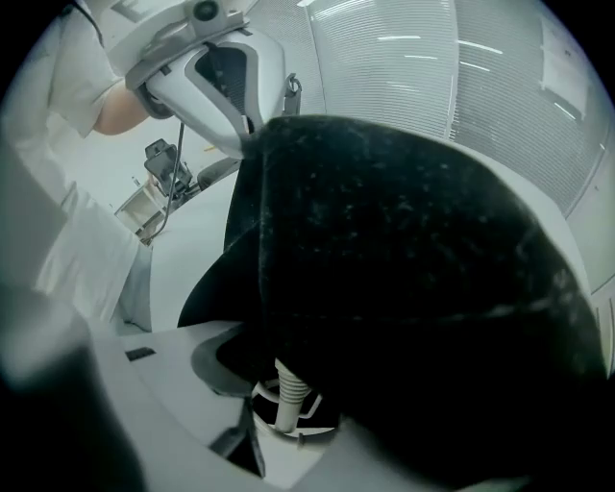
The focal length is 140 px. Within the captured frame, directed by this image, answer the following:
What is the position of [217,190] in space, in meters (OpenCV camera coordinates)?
(-0.225, -0.128, 0.316)

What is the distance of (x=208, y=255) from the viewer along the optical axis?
7.29 inches

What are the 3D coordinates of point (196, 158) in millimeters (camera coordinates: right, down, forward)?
(-1765, -1333, 1773)

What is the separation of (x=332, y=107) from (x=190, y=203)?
1.347 metres

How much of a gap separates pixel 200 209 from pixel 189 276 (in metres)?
0.175

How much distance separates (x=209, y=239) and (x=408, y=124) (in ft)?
4.024

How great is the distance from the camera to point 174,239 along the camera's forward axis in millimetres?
226

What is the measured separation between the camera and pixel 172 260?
191 millimetres

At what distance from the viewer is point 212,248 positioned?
0.192m

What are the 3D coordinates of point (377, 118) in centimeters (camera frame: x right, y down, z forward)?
(49.9, -90.2, 81.3)

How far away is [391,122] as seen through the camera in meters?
0.763

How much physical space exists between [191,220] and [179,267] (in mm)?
121

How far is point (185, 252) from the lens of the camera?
0.647 ft

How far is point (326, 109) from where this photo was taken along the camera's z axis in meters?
1.019

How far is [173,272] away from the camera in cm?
17.5

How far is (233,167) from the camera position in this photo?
928 mm
